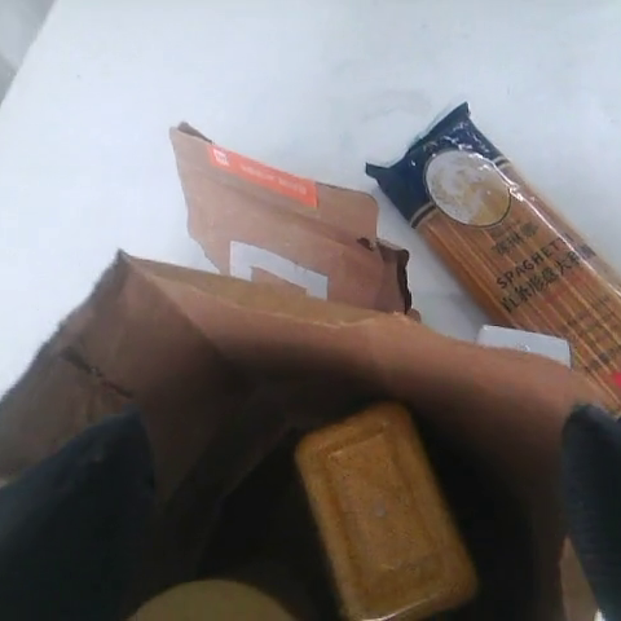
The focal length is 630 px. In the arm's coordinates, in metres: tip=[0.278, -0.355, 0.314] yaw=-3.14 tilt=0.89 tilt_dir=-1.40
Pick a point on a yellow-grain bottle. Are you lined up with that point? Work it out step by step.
Yellow-grain bottle: at (382, 511)
Spot straight below the gripper: (429, 550)
Error right in the image ≈ -0.018 m
Error up in the image ≈ 0.014 m
Image right, in the arm's axes = (cos(yaw), sin(yaw)) = (cos(-3.14), sin(-3.14)) = (-1.000, -0.002)
Image up, in the arm's axes = (-sin(yaw), cos(yaw)) = (0.002, -1.000)
Move = error right * image right + error up * image up = -0.018 * (-1.000, -0.002) + 0.014 * (0.002, -1.000) = (0.018, -0.014) m
Goal = tip + move = (0.278, -0.355) + (0.018, -0.014) = (0.296, -0.369) m
Length of the move = sqrt(0.018^2 + (-0.014)^2) = 0.023 m
Lined up (within 0.02 m)? 0.023 >= 0.02, so no
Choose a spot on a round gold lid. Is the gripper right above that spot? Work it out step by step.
Round gold lid: at (208, 602)
Spot straight below the gripper: (429, 550)
Error right in the image ≈ -0.084 m
Error up in the image ≈ -0.017 m
Image right, in the arm's axes = (cos(yaw), sin(yaw)) = (cos(-3.14), sin(-3.14)) = (-1.000, -0.002)
Image up, in the arm's axes = (-sin(yaw), cos(yaw)) = (0.002, -1.000)
Move = error right * image right + error up * image up = -0.084 * (-1.000, -0.002) + (-0.017) * (0.002, -1.000) = (0.084, 0.017) m
Goal = tip + move = (0.278, -0.355) + (0.084, 0.017) = (0.362, -0.338) m
Length of the move = sqrt(0.084^2 + 0.017^2) = 0.086 m
Lined up (within 0.02 m)? 0.086 >= 0.02, so no
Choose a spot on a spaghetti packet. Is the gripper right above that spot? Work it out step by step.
Spaghetti packet: at (556, 277)
Spot straight below the gripper: (429, 550)
Error right in the image ≈ 0.082 m
Error up in the image ≈ 0.179 m
Image right, in the arm's axes = (cos(yaw), sin(yaw)) = (cos(-3.14), sin(-3.14)) = (-1.000, -0.002)
Image up, in the arm's axes = (-sin(yaw), cos(yaw)) = (0.002, -1.000)
Move = error right * image right + error up * image up = 0.082 * (-1.000, -0.002) + 0.179 * (0.002, -1.000) = (-0.082, -0.179) m
Goal = tip + move = (0.278, -0.355) + (-0.082, -0.179) = (0.196, -0.534) m
Length of the move = sqrt((-0.082)^2 + (-0.179)^2) = 0.197 m
Lined up (within 0.02 m)? 0.197 >= 0.02, so no
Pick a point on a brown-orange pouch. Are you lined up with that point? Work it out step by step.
Brown-orange pouch: at (286, 238)
Spot straight below the gripper: (429, 550)
Error right in the image ≈ -0.070 m
Error up in the image ≈ 0.160 m
Image right, in the arm's axes = (cos(yaw), sin(yaw)) = (cos(-3.14), sin(-3.14)) = (-1.000, -0.002)
Image up, in the arm's axes = (-sin(yaw), cos(yaw)) = (0.002, -1.000)
Move = error right * image right + error up * image up = -0.070 * (-1.000, -0.002) + 0.160 * (0.002, -1.000) = (0.070, -0.160) m
Goal = tip + move = (0.278, -0.355) + (0.070, -0.160) = (0.348, -0.515) m
Length of the move = sqrt(0.070^2 + (-0.160)^2) = 0.175 m
Lined up (within 0.02 m)? 0.175 >= 0.02, so no
